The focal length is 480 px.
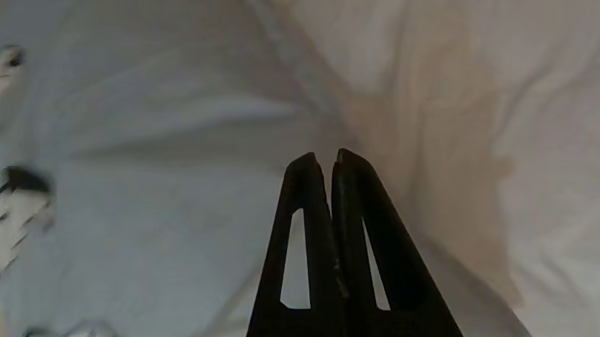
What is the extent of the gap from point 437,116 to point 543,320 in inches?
7.16

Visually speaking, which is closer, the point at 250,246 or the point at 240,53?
the point at 250,246

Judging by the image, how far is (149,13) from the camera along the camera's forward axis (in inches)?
13.23

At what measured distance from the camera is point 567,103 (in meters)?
0.390

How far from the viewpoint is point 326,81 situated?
45.9cm

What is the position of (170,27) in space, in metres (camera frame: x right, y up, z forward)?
(-0.090, 0.097, 0.332)

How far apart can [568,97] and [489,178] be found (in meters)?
0.094

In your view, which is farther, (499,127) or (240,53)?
(499,127)

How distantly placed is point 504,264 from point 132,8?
1.092 feet

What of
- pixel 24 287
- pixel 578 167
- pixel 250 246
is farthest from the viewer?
pixel 578 167

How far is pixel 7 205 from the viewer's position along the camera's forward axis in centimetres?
32.1

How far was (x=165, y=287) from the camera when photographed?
272 millimetres

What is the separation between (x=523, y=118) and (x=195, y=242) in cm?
28.6

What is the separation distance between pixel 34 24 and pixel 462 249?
1.192 ft

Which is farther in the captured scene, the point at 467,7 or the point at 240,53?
the point at 467,7

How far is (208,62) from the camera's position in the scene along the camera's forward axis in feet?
1.054

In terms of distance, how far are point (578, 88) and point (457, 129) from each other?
100 millimetres

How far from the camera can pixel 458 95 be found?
0.418 m

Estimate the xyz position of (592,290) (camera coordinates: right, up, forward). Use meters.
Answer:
(0.213, -0.089, 0.344)

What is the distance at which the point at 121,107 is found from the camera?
30.7 cm

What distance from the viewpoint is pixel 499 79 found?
41.3cm

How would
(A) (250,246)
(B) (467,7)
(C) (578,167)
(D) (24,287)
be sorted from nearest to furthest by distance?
(A) (250,246)
(D) (24,287)
(C) (578,167)
(B) (467,7)

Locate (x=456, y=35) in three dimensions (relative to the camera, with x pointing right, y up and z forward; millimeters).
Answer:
(142, 121, 437)
